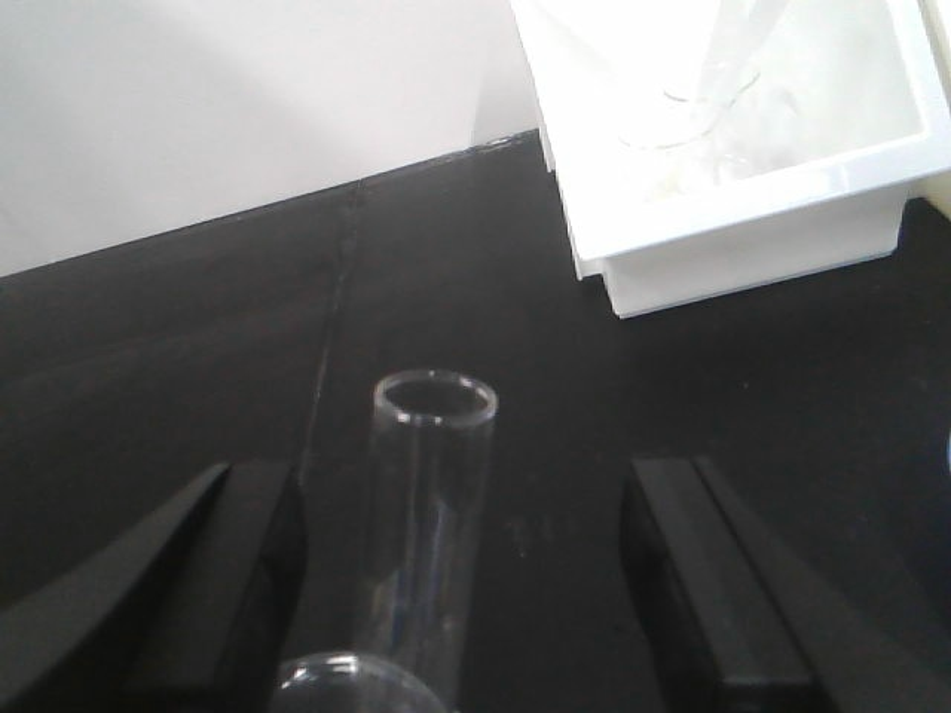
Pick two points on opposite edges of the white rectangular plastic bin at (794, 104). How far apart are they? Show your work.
Real size ≈ 15.6 cm
Edges: (554, 162), (937, 71)
Apparent size = √((937 − 554)² + (162 − 71)²) = 394 px
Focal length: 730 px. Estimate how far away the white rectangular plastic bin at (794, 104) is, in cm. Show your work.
Distance = focal length × real size ÷ apparent size = 730 × 15.6 ÷ 394 = 28.9 cm
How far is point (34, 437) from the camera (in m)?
0.43
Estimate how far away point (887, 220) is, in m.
0.33
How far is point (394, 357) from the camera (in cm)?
39.2
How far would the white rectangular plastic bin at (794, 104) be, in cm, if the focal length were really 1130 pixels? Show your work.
Distance = focal length × real size ÷ apparent size = 1130 × 15.6 ÷ 394 = 44.7 cm
